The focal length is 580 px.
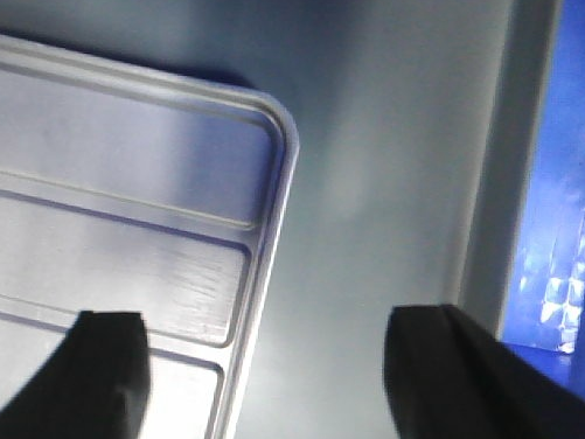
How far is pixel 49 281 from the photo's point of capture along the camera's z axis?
0.191 meters

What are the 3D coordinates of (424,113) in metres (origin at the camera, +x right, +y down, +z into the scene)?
(0.045, -0.036, 0.199)

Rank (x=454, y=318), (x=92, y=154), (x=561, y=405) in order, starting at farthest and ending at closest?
(x=92, y=154), (x=454, y=318), (x=561, y=405)

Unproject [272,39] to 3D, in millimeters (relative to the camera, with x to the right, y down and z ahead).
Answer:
(-7, -63, 199)

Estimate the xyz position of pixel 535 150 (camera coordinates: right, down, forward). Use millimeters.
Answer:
(77, -22, 189)

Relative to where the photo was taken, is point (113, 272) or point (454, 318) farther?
point (113, 272)

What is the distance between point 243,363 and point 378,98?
0.330ft

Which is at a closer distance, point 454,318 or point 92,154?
point 454,318

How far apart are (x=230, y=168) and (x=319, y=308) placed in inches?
2.29

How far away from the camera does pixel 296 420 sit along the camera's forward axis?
0.207m

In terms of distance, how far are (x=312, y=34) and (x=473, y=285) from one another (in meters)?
0.102

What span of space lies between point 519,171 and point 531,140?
10 mm

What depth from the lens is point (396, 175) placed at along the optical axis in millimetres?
200

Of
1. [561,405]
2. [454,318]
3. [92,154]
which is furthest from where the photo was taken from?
[92,154]

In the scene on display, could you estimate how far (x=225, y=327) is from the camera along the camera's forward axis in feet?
0.636

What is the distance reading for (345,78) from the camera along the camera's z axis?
20.0cm

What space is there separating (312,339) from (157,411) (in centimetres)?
5.7

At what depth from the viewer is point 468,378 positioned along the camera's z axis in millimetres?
92

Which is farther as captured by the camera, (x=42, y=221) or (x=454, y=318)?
(x=42, y=221)

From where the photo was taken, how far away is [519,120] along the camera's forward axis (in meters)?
0.191

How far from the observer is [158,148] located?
0.615ft

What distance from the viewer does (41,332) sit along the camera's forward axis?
193 millimetres

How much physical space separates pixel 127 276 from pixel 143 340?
0.302 feet
